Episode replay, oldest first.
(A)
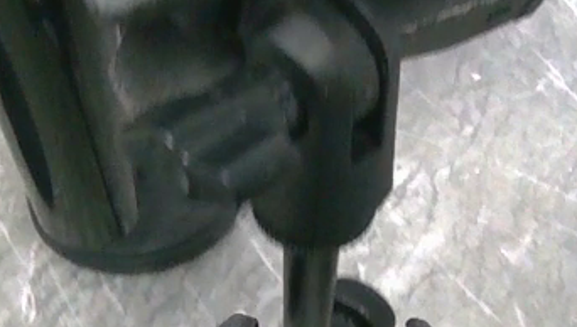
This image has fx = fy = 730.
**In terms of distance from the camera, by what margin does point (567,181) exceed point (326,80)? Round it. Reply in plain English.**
Looks like 0.31 m.

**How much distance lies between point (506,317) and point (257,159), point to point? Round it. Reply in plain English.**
Best guess: 0.29 m.

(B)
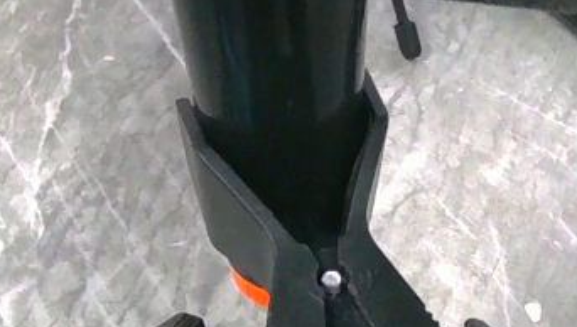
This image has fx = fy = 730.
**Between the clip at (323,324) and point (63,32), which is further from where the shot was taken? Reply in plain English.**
That would be point (63,32).

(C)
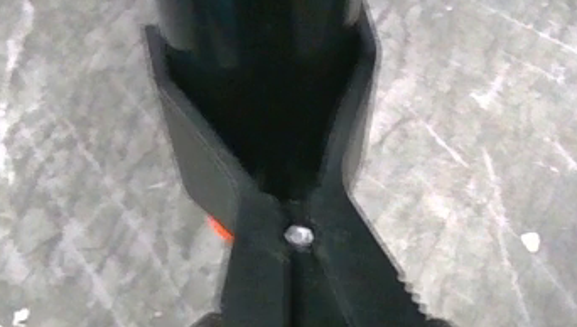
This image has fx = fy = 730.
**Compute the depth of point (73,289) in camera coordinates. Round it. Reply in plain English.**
Approximately 0.34 m.

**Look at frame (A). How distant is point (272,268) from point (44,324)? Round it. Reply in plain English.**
Roughly 0.11 m.

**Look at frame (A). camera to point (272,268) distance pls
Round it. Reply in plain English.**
About 0.37 m.

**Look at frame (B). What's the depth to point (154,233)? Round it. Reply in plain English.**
Depth: 0.38 m.

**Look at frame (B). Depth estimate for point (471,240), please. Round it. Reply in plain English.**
The depth is 0.38 m.

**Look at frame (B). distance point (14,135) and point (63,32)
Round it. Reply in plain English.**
The distance is about 0.07 m.

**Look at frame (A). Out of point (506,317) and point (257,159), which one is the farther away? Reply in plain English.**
Point (506,317) is farther.

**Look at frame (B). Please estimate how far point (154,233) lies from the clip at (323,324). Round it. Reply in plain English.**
0.27 m or so.

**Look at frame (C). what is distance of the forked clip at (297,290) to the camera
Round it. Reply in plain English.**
Its depth is about 0.12 m.

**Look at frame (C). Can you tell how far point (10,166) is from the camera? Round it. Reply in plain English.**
Maybe 0.37 m.

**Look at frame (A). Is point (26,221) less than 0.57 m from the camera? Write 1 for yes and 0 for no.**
1

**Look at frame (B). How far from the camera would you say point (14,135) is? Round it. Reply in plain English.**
Close to 0.41 m.

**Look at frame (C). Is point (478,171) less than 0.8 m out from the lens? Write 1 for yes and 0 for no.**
1

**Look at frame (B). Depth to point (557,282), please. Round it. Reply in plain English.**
Roughly 0.37 m from the viewpoint.

